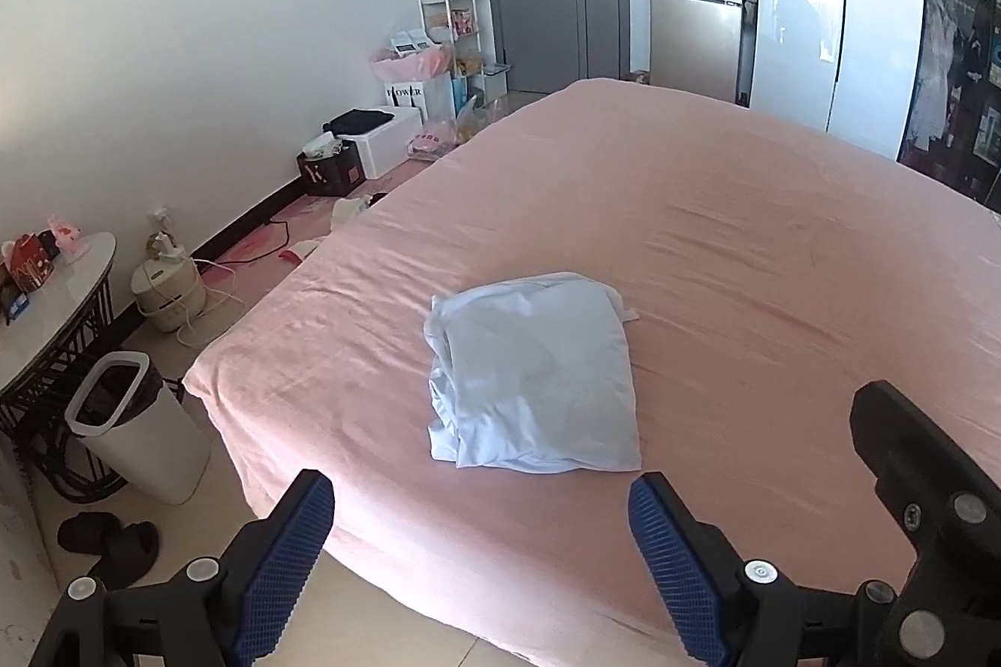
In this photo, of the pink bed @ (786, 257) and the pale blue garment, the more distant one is the pink bed.
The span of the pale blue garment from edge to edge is 201 mm.
